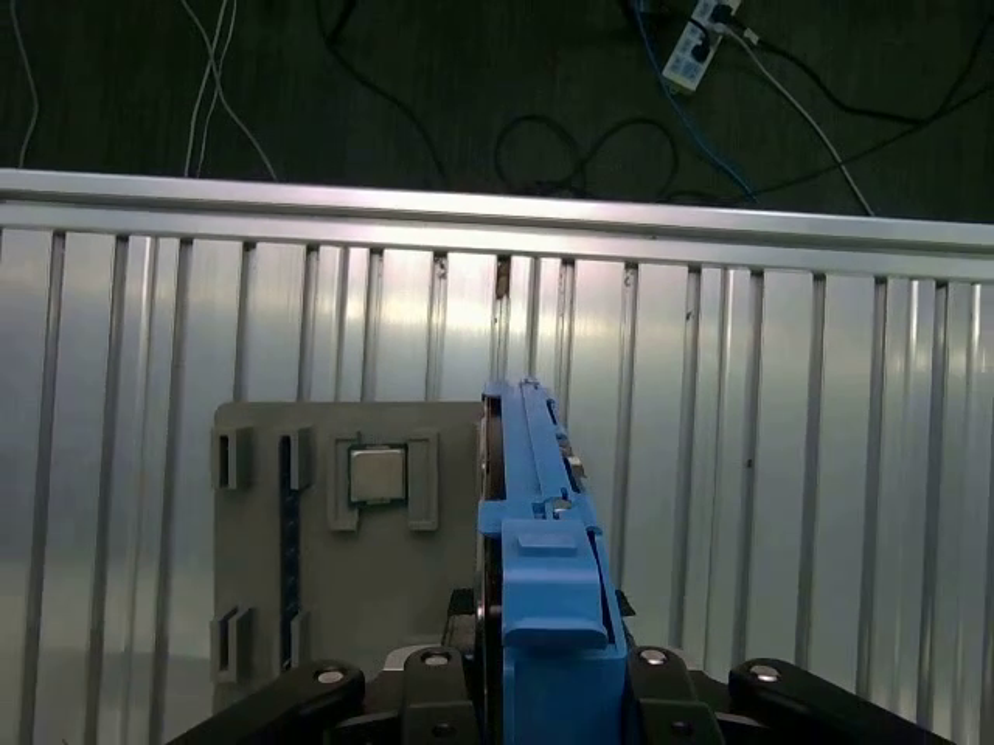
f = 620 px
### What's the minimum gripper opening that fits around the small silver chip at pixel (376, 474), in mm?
33 millimetres

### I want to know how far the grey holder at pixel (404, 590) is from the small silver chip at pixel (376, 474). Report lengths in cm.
7.4 centimetres

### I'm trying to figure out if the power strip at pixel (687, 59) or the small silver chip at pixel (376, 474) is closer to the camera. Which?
the small silver chip

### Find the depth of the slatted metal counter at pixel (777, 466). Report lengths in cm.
38.6 centimetres

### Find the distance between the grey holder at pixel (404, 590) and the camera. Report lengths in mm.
372 millimetres

